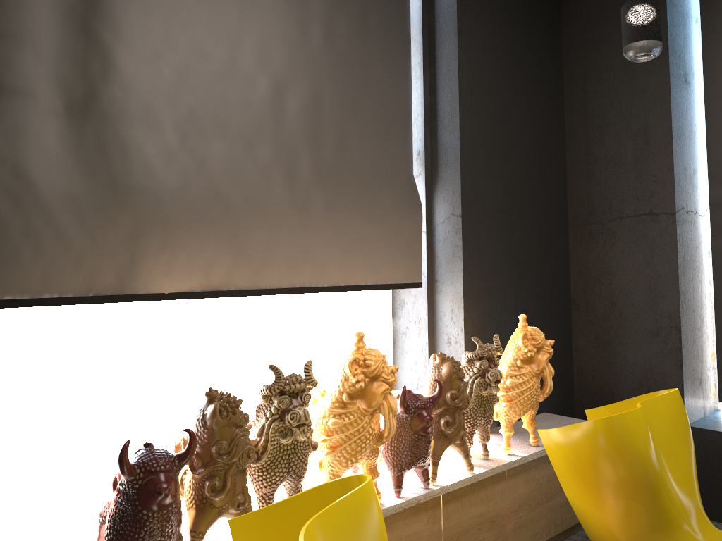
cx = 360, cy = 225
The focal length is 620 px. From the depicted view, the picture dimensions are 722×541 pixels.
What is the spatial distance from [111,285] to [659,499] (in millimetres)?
2151

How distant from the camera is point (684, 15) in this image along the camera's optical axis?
3864 mm

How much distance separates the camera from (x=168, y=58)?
2.51m

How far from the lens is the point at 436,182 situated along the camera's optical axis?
11.6 feet

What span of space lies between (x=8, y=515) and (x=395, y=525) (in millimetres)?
1399

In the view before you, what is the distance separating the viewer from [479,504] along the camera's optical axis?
2728mm

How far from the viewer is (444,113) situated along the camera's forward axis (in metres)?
3.49

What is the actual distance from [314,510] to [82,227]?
1306 millimetres

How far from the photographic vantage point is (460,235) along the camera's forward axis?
11.1 feet

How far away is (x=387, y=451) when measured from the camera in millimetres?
2434

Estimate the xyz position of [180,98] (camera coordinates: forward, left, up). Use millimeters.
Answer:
(2543, 735, 516)

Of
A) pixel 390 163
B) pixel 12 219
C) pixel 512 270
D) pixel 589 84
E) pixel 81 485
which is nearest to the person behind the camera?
pixel 12 219

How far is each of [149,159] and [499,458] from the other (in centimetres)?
203

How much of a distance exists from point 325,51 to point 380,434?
6.01ft

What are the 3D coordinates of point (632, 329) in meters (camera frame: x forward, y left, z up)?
(3.78, -1.65, -0.63)

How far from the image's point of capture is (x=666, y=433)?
98.7 inches

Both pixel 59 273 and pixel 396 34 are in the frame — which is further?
pixel 396 34

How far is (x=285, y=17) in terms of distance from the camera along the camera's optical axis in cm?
294

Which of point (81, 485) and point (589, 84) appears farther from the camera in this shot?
point (589, 84)

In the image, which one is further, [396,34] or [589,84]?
[589,84]

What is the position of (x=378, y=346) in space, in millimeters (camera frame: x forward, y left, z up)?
(3754, -108, -732)

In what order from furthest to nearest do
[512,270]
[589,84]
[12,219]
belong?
1. [589,84]
2. [512,270]
3. [12,219]

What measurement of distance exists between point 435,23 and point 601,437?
93.1 inches
